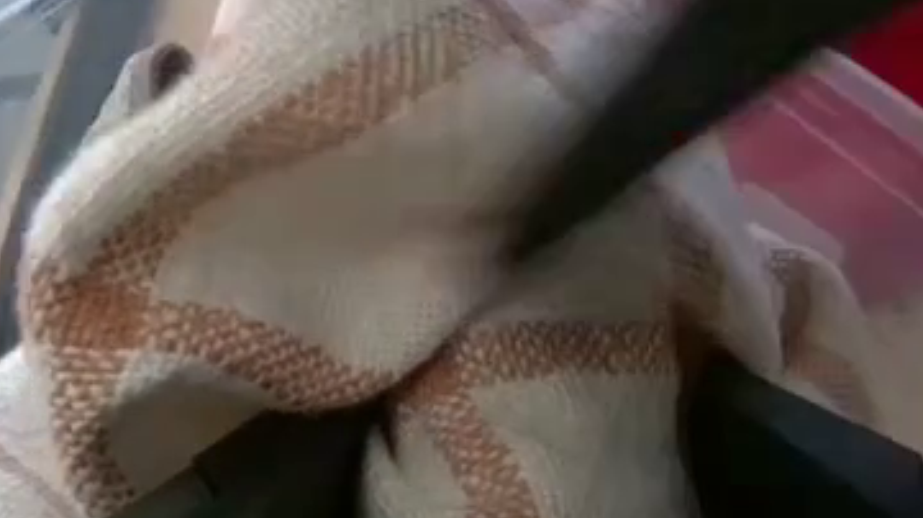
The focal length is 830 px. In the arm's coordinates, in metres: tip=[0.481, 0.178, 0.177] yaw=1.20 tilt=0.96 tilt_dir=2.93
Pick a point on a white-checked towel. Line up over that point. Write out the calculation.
White-checked towel: pixel (316, 275)
Spot straight below the gripper: (525, 401)
Error right in the image ≈ -0.017 m
Error up in the image ≈ 0.002 m
Image right, in the arm's axes = (cos(yaw), sin(yaw)) = (cos(1.20), sin(1.20)) = (0.362, 0.932)
Image up, in the arm's axes = (-sin(yaw), cos(yaw)) = (-0.932, 0.362)
Move = error right × image right + error up × image up = -0.017 × (0.362, 0.932) + 0.002 × (-0.932, 0.362) = (-0.008, -0.015) m
Goal = tip + move = (0.481, 0.178) + (-0.008, -0.015) = (0.473, 0.163) m
Length of the move = √((-0.008)² + (-0.015)²) = 0.017 m
Lined up to begin with (within 0.02 m)? 0.017 < 0.02, so yes
